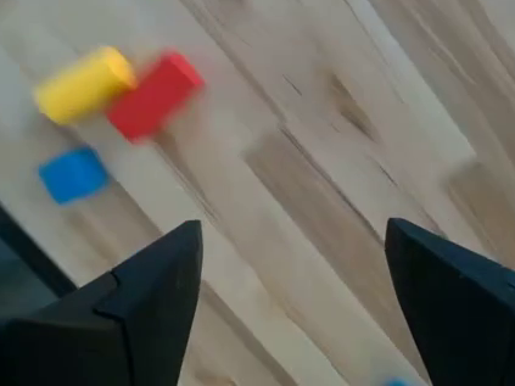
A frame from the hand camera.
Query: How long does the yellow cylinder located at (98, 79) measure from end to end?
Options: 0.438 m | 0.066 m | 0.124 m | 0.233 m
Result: 0.066 m
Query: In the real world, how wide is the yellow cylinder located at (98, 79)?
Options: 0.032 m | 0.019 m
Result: 0.032 m
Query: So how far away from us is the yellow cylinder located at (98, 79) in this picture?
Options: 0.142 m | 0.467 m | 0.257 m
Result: 0.257 m
